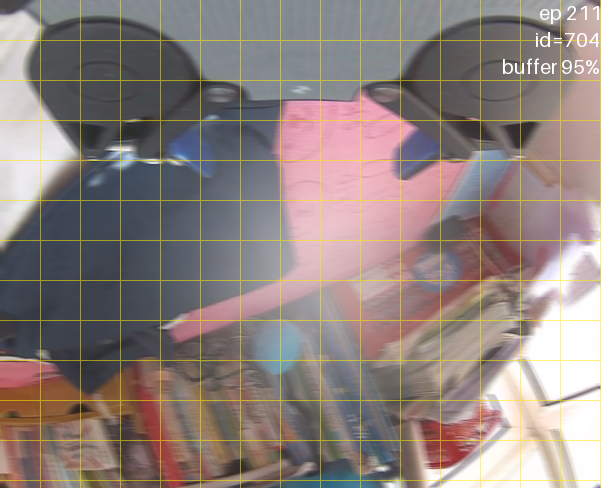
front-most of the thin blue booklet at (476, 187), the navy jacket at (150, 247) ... navy jacket
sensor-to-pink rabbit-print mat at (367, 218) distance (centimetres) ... 33
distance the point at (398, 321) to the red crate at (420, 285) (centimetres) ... 8
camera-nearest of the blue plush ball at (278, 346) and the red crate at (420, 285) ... blue plush ball
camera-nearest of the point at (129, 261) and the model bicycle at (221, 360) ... point at (129, 261)
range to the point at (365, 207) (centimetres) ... 31
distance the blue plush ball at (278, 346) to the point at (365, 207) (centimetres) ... 21
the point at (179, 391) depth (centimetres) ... 39
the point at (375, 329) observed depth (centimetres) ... 39
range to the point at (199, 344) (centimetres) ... 41
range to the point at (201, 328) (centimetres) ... 38
